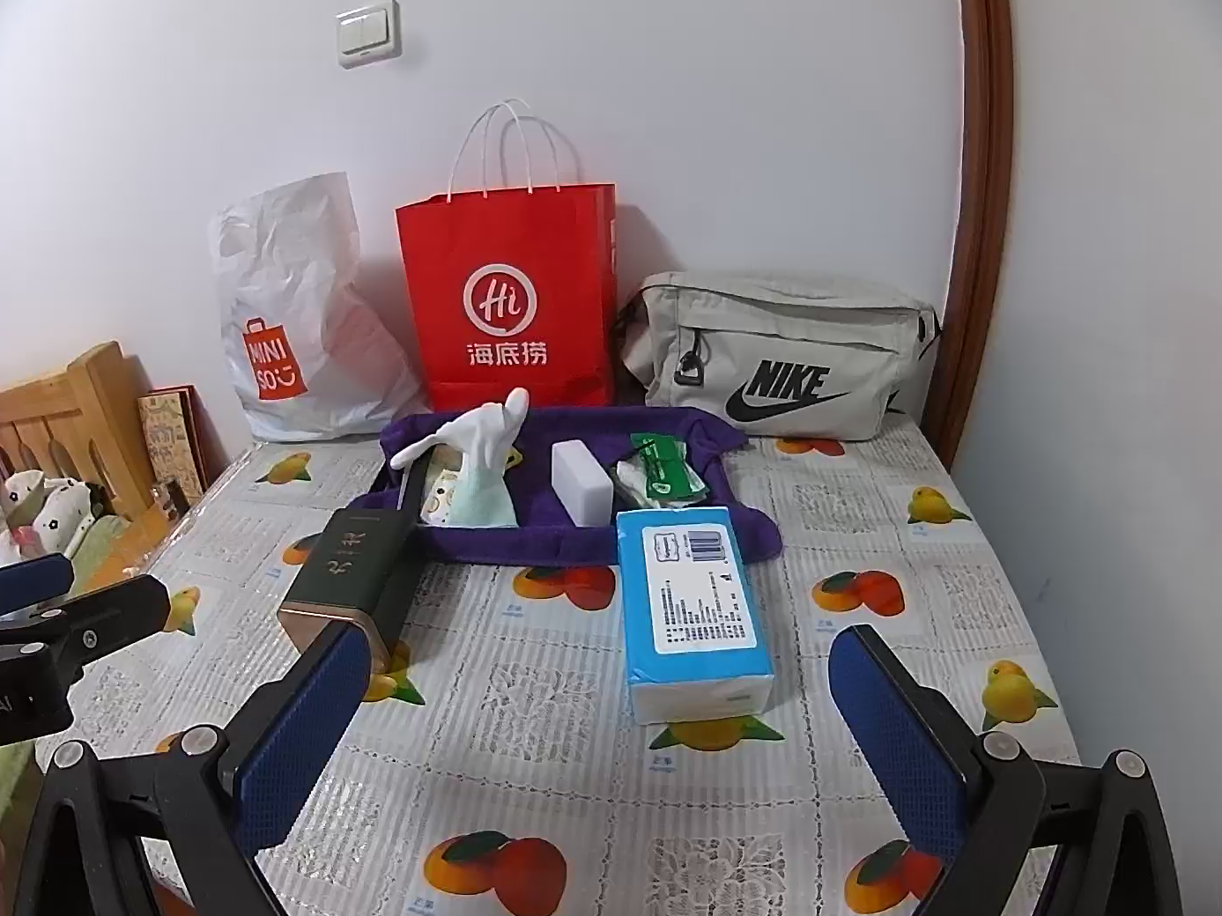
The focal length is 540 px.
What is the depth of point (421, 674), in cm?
36.5
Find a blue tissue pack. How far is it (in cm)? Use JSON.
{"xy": [694, 636], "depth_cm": 32.1}
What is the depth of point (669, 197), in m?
0.610
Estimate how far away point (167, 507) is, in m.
0.745
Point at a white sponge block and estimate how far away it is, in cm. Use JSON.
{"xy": [581, 485], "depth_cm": 46.1}
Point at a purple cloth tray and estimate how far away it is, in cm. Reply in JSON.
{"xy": [547, 541], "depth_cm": 43.8}
